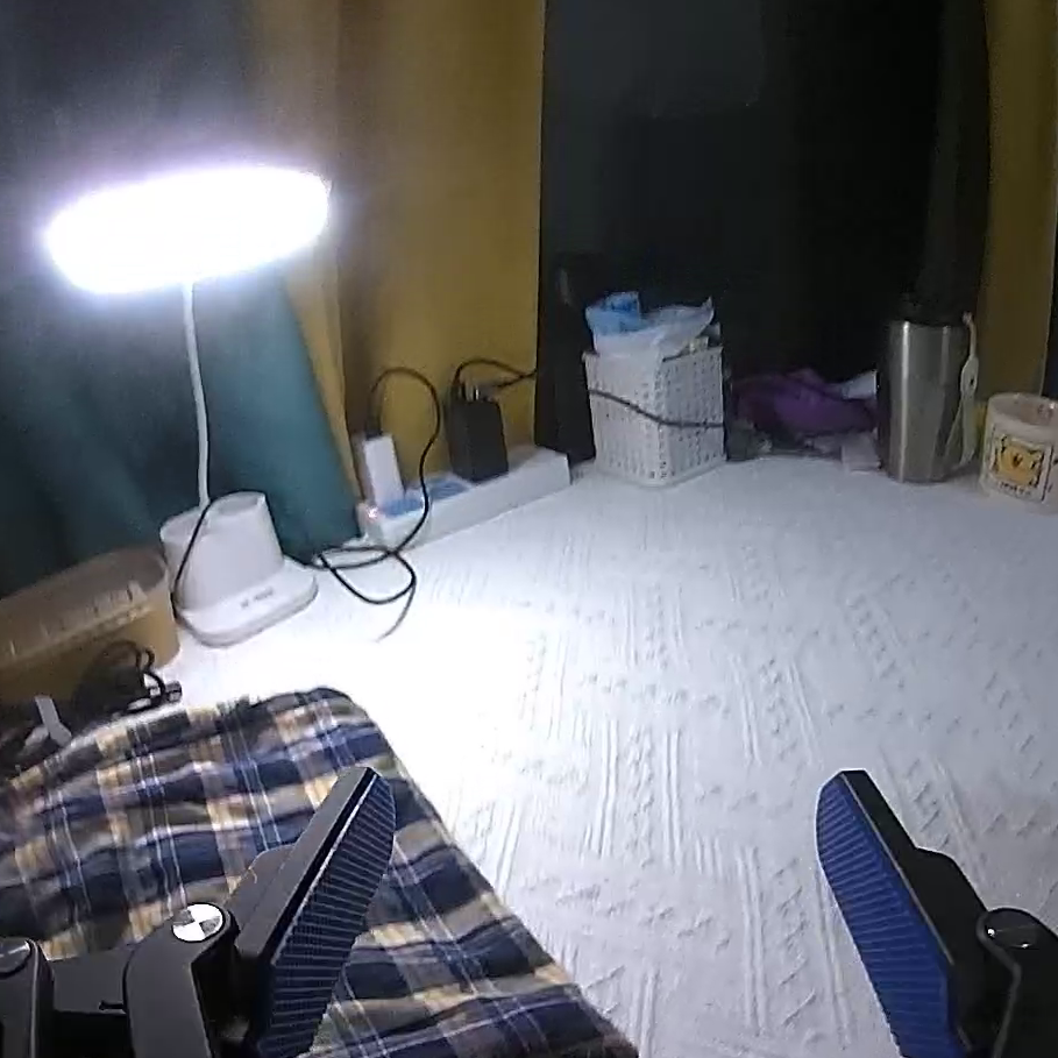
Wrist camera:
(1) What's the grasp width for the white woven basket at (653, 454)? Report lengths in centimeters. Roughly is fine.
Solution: Just about 12 cm.
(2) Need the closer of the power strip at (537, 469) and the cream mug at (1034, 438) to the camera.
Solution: the cream mug
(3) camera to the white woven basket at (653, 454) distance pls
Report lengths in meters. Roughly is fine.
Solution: Close to 0.61 m.
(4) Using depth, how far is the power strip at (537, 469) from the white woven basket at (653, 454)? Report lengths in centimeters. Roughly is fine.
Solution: Best guess: 10 cm.
